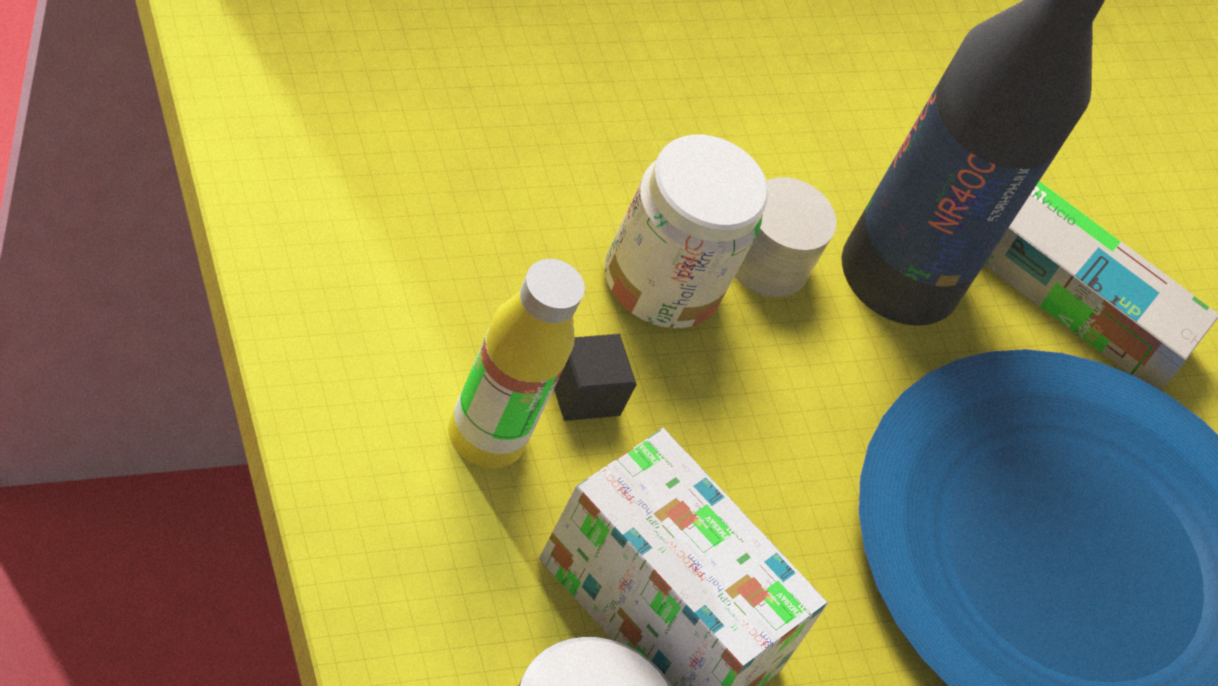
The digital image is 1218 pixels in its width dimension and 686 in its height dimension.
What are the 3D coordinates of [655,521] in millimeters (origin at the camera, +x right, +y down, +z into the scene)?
(23, 90, 1389)

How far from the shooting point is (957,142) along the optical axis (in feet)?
4.899

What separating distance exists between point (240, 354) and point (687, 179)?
0.847ft

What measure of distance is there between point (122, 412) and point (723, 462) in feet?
2.872

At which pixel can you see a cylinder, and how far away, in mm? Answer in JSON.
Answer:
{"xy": [787, 238], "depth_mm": 1558}

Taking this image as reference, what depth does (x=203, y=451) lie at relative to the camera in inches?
92.40

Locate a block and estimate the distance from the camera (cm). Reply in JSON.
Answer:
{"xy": [595, 379], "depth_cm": 148.0}

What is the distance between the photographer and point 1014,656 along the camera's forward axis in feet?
4.883

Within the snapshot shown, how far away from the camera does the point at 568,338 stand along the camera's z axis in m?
1.394

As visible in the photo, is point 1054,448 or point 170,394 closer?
point 1054,448

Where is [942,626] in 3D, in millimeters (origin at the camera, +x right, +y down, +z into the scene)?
(179, 152, 1480)

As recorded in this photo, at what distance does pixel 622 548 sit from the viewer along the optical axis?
1.383m

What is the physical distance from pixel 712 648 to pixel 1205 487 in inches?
14.72

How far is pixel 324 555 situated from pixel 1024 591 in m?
0.390

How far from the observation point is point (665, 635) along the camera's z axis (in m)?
1.392

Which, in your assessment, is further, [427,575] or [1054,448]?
[1054,448]

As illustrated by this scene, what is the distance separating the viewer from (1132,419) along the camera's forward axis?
5.256ft

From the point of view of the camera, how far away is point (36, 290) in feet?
6.828

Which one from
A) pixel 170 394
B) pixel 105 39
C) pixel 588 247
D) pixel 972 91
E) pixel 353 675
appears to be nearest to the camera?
pixel 353 675
